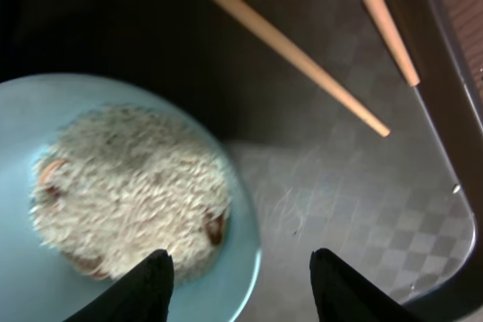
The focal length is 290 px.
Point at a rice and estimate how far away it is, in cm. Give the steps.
Position in the image: (131, 192)
Edge pixels: (35, 186), (229, 200)
Size in the image = √((229 − 35)² + (200 − 186)²) = 195 px
Real size ≈ 9.0 cm
Depth = focal length × real size / size in the image = 290 × 9.0 / 195 = 13.4 cm
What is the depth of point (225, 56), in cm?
12.7
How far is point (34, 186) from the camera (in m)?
0.133
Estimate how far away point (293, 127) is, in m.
0.137
